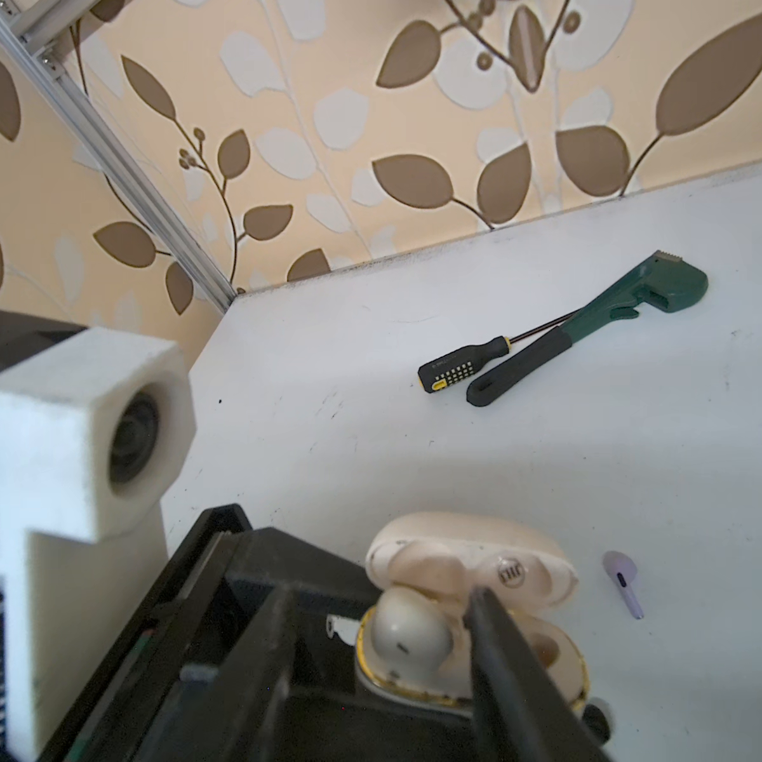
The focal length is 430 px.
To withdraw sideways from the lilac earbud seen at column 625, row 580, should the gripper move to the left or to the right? left
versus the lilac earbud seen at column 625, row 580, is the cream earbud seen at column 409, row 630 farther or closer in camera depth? closer
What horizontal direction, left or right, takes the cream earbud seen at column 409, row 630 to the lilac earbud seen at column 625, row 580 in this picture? right
